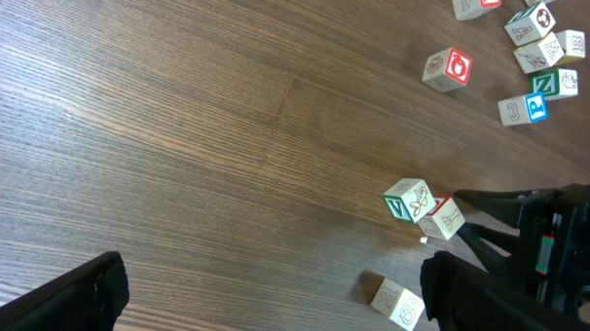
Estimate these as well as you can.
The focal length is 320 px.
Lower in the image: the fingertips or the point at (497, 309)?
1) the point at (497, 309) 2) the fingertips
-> 1)
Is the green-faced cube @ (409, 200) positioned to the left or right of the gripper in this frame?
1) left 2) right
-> 2)
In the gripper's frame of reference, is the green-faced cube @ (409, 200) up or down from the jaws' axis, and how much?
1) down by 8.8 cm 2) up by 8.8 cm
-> 1)
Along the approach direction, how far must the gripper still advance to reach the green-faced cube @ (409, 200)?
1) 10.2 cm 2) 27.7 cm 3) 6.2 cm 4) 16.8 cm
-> 4)
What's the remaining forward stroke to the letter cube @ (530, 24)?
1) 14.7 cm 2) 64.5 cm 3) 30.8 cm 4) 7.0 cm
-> 3)
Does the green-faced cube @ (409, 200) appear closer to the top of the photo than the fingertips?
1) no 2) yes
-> 2)
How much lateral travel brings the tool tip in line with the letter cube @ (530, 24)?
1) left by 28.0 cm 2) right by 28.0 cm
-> 2)
